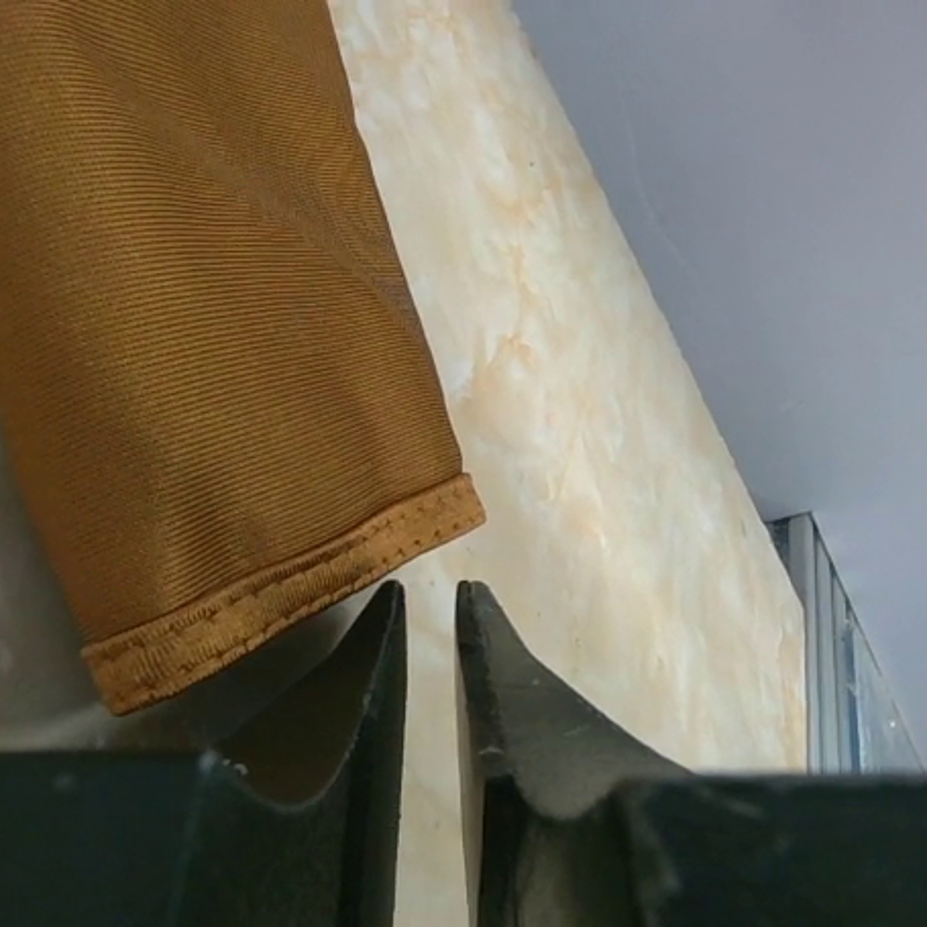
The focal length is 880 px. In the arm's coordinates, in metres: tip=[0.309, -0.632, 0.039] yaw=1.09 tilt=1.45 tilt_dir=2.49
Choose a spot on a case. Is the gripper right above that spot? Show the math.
Case: at (166, 306)
Going straight down, the gripper lands at: (368, 620)
Error right in the picture ≈ -0.066 m
Error up in the picture ≈ 0.015 m
Picture right, in the arm's axes = (cos(yaw), sin(yaw)) = (cos(1.09), sin(1.09)) = (0.462, 0.887)
Picture up, in the arm's axes = (-sin(yaw), cos(yaw)) = (-0.887, 0.462)
Move = error right * picture right + error up * picture up = -0.066 * (0.462, 0.887) + 0.015 * (-0.887, 0.462) = (-0.044, -0.052) m
Goal = tip + move = (0.309, -0.632) + (-0.044, -0.052) = (0.265, -0.684) m
Distance to move = sqrt((-0.044)^2 + (-0.052)^2) = 0.068 m
Lined up (within 0.02 m)? 0.068 >= 0.02, so no
